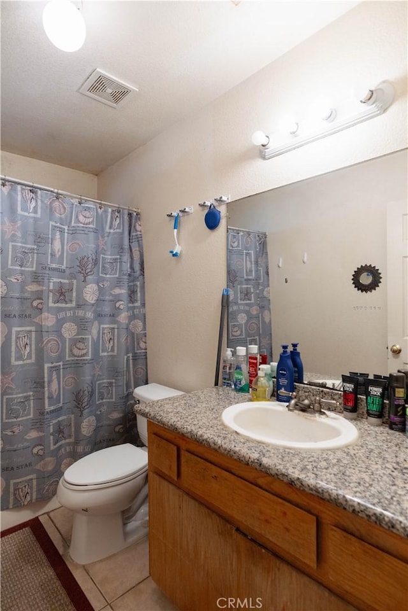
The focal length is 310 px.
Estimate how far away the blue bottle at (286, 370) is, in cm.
133.2
